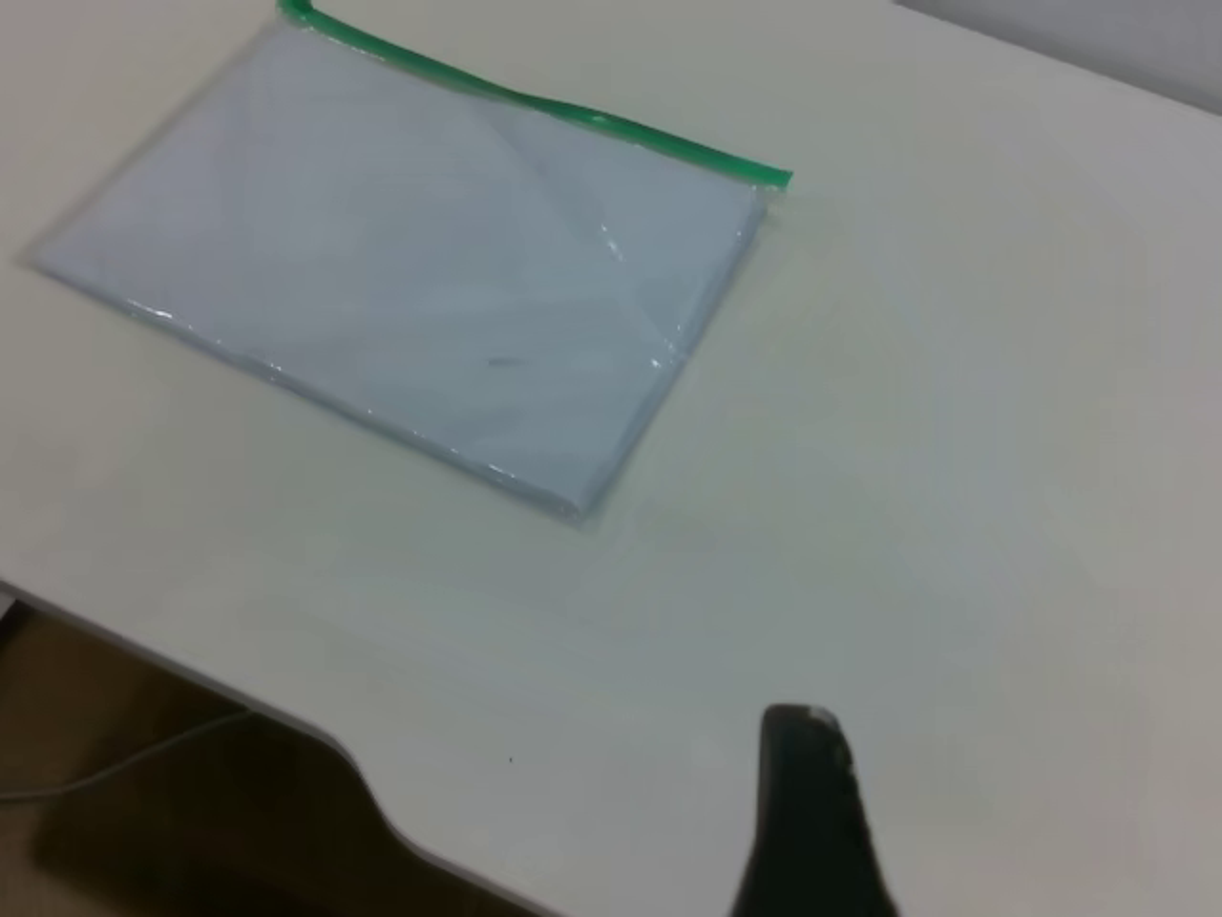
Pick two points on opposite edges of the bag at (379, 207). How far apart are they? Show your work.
Real size ≈ 31.3 cm
Edge pixels: (178, 114), (691, 352)
Apparent size = √((691 - 178)² + (352 - 114)²) = 566 px
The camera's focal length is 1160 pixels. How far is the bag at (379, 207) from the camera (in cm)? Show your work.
Distance = focal length × real size / apparent size = 1160 × 31.3 / 566 = 64.1 cm
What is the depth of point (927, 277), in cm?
61.5
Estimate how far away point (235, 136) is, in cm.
63.5
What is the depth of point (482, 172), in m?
0.633
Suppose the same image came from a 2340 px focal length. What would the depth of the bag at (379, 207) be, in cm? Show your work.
Distance = focal length × real size / apparent size = 2340 × 31.3 / 566 = 129.4 cm
